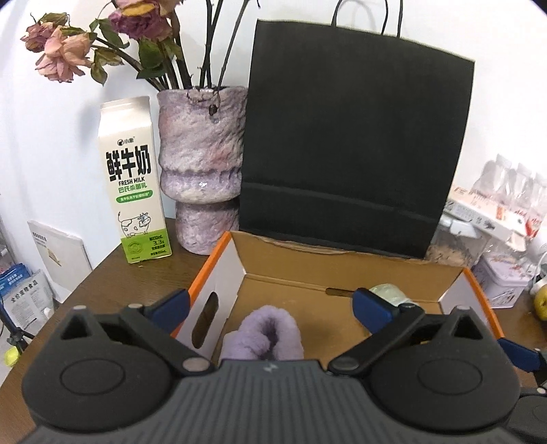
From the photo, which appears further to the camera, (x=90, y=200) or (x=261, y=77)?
(x=90, y=200)

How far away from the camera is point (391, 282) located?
0.301 meters

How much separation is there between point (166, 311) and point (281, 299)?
21.8 centimetres

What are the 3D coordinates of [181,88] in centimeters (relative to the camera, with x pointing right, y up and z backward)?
(-11.4, 17.5, -27.2)

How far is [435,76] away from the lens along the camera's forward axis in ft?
0.628

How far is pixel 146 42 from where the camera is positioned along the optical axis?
220 millimetres

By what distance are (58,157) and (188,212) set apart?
51.2 cm

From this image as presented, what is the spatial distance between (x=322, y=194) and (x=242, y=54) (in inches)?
9.75

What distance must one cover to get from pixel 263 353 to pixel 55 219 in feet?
2.783

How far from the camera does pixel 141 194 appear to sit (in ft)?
0.994

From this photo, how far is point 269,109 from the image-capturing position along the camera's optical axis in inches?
10.18

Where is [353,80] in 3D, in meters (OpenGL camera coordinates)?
(0.085, 0.153, -0.225)

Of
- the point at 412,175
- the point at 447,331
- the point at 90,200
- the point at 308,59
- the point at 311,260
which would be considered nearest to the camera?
the point at 447,331

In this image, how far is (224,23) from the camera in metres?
0.296

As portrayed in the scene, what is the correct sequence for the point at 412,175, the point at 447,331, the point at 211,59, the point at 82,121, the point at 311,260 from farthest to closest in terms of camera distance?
1. the point at 82,121
2. the point at 211,59
3. the point at 311,260
4. the point at 412,175
5. the point at 447,331

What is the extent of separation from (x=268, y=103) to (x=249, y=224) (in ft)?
0.500

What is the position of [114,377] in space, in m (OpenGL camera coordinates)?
(-0.039, -0.037, -0.046)

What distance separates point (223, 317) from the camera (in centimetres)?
26.5

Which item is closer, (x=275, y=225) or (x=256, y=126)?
(x=256, y=126)

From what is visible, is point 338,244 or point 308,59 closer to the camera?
point 308,59

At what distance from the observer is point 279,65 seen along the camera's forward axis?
9.18 inches

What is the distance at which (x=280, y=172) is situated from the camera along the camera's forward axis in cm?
29.2

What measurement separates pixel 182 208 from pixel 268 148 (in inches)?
6.02
